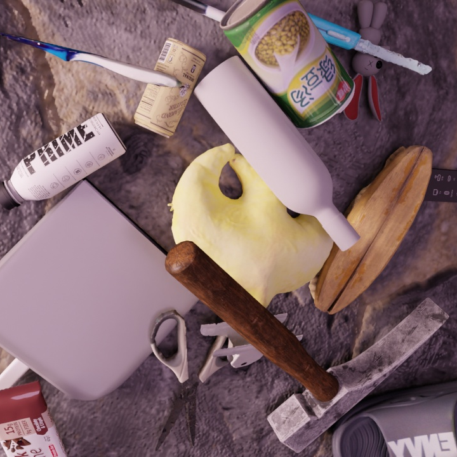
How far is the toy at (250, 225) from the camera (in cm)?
55.5
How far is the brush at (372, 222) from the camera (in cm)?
59.7
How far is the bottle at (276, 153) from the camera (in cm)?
52.6
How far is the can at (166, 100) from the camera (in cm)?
51.9
